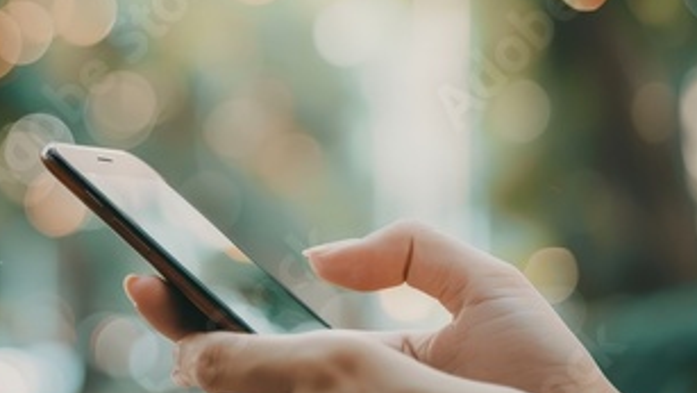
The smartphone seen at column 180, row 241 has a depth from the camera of 615 mm.
